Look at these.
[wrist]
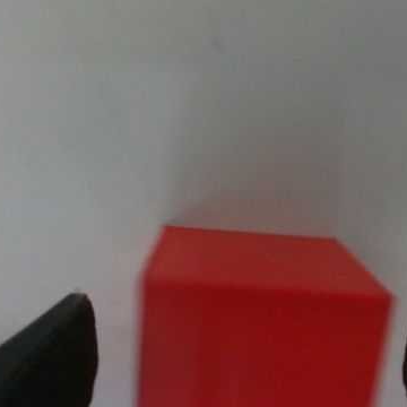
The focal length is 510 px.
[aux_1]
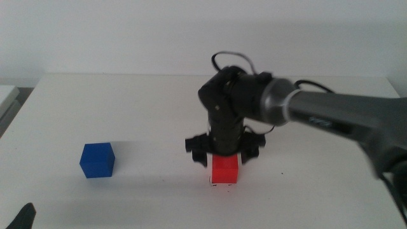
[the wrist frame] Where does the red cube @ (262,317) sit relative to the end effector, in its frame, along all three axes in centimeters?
0.3 cm to the right, 0.7 cm up, 0.1 cm back
